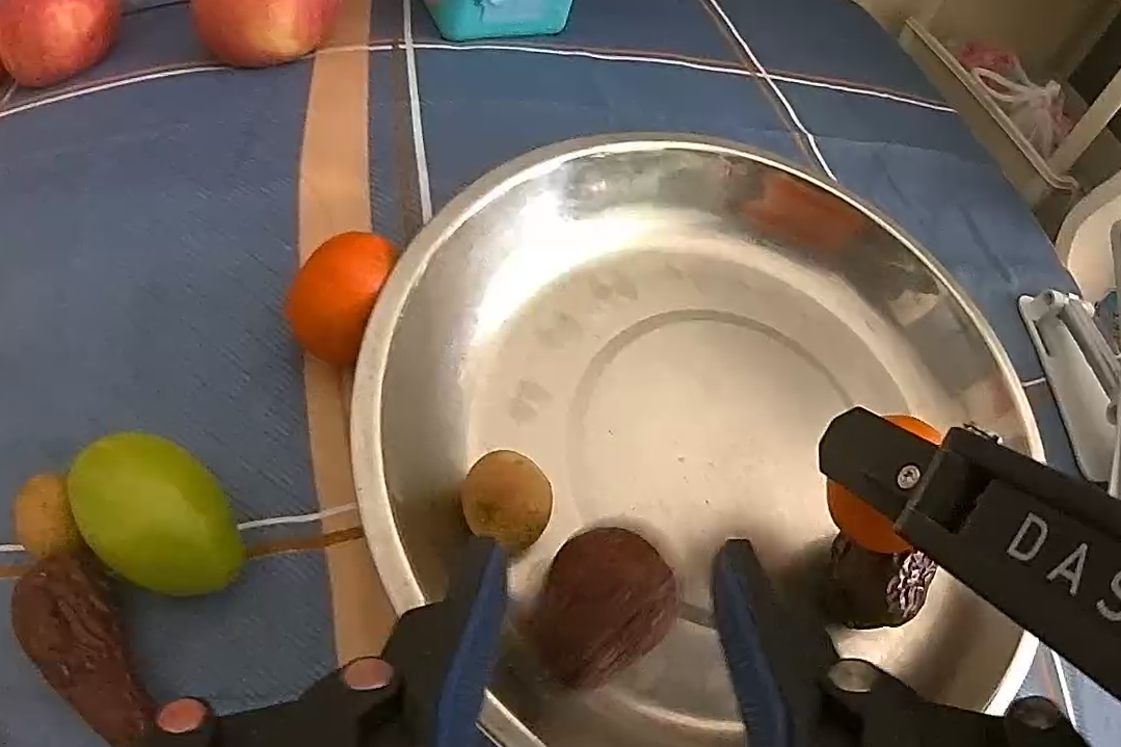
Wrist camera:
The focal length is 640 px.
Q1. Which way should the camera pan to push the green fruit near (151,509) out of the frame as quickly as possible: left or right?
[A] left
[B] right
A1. [B] right

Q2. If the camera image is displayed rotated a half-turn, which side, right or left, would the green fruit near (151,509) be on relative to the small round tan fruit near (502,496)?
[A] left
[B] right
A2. [B] right

